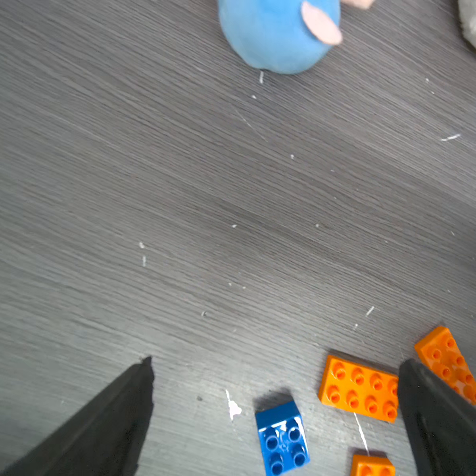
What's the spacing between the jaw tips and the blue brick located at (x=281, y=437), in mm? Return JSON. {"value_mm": 119}
